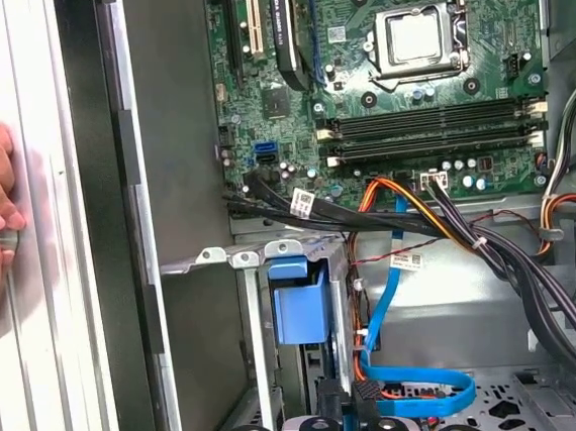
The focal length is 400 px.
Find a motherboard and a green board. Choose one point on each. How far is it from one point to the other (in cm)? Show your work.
Motherboard: pixel (342, 92), depth: about 30.9 cm
Green board: pixel (501, 22), depth: about 28.9 cm
Gap in the image plane: about 12.4 cm
Depth gap = 30.9 - 28.9 = 2.0 cm
Straight-line distance = sqrt(gap in the image plane^2 + depth gap^2) = sqrt(12.4^2 + 2.0^2) = 12.6 cm
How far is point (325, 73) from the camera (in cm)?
30.9
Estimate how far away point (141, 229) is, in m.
0.178
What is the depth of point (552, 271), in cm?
25.4
